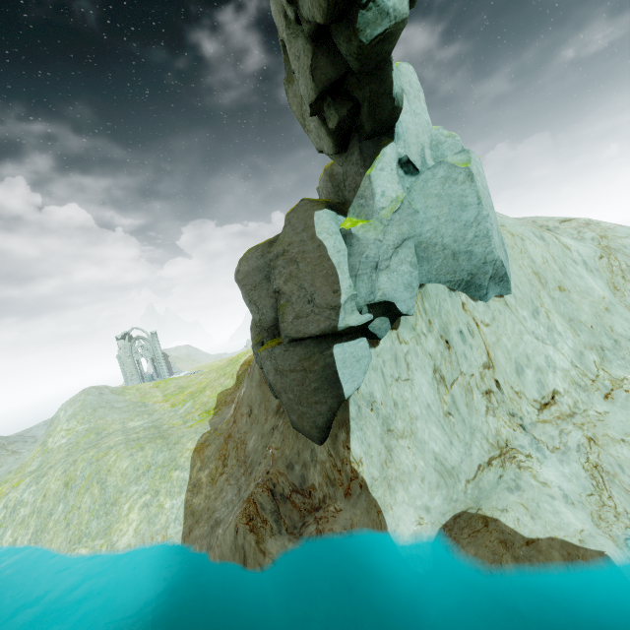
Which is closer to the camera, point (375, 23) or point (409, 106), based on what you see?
point (375, 23)

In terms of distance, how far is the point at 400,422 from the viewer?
1407 centimetres

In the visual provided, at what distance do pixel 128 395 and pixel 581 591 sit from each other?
39284 millimetres

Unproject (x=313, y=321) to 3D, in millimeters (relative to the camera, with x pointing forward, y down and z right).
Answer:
(14281, 290, -67)

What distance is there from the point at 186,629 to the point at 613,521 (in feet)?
55.1

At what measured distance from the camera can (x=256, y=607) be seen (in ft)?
40.4

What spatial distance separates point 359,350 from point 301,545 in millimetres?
8627

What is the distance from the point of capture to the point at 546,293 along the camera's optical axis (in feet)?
45.5

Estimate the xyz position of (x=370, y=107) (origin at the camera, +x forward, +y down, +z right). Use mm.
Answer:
(12453, -8192, 2199)

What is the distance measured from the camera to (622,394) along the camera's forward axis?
1185 centimetres

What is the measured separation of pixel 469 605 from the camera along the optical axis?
380 inches

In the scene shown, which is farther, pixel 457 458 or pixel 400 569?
pixel 457 458

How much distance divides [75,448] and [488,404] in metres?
31.3

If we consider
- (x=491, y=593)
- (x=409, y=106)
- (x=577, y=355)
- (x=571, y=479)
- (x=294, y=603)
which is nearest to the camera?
(x=491, y=593)

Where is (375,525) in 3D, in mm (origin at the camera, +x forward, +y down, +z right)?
(12805, 8543, 2461)

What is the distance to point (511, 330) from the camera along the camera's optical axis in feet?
44.1

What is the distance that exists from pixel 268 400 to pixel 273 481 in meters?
5.02

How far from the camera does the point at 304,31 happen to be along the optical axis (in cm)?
1227

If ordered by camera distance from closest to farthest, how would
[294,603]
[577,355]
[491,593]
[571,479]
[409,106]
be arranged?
[491,593] → [571,479] → [294,603] → [577,355] → [409,106]

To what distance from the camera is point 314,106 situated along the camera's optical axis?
532 inches

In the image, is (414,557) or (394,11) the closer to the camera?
(394,11)

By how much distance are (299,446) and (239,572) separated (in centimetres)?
540

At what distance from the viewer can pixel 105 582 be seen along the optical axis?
15.7 m
